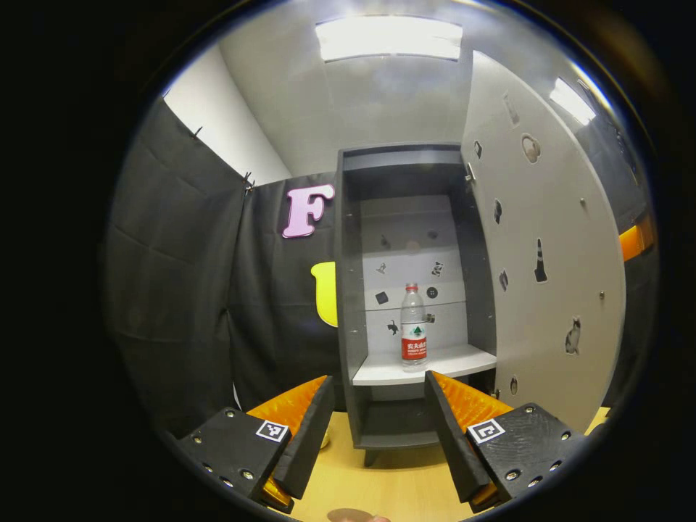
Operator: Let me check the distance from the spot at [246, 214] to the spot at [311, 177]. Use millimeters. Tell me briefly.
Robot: Around 499 millimetres.
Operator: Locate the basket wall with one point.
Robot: This photo doesn't show any basket wall.
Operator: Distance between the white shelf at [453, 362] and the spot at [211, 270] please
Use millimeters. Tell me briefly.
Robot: Roughly 1271 millimetres.
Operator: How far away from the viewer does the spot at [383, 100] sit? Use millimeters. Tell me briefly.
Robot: 1798 millimetres from the camera.
